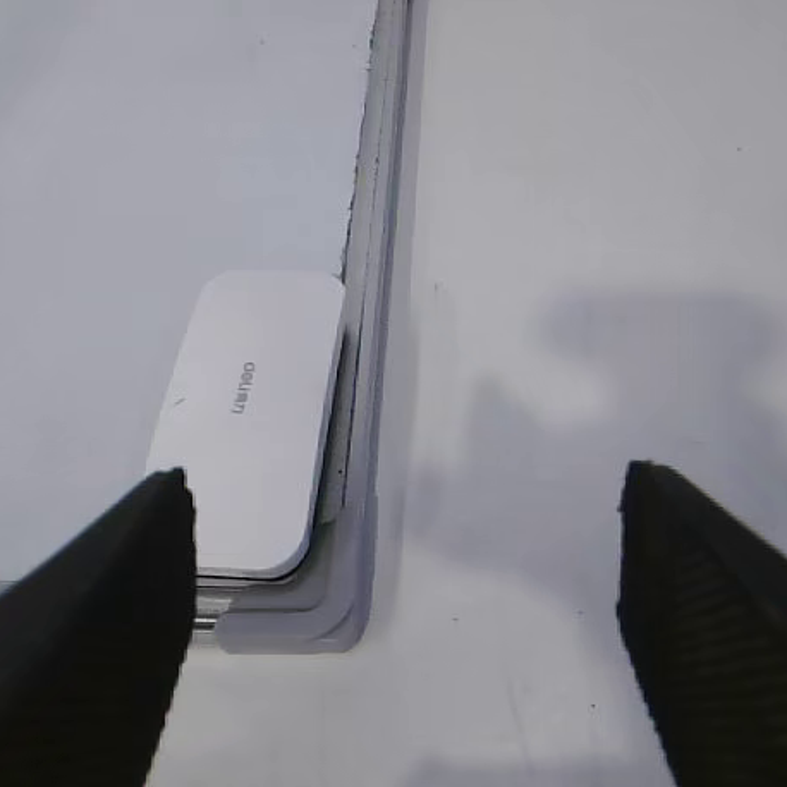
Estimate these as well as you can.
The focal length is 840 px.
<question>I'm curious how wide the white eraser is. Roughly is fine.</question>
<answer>0.06 m</answer>
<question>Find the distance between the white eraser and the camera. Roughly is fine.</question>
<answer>0.32 m</answer>
